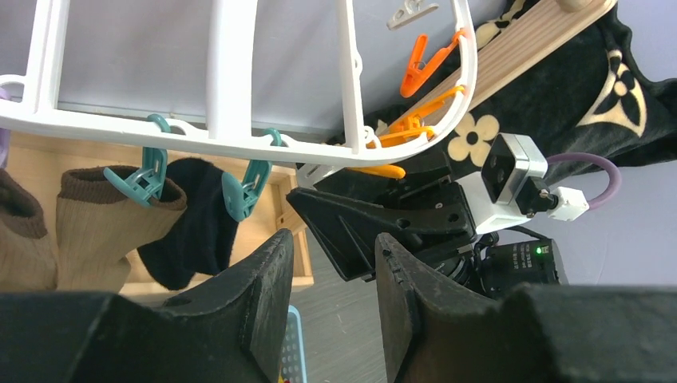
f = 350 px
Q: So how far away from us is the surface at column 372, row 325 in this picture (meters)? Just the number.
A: 0.72
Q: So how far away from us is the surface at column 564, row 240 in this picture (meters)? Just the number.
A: 0.73
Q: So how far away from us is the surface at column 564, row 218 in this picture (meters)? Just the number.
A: 0.23
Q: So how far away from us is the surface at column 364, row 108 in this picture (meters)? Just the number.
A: 0.89
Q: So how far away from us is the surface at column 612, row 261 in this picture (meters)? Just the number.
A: 0.67
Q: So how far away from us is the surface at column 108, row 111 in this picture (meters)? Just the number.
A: 0.58
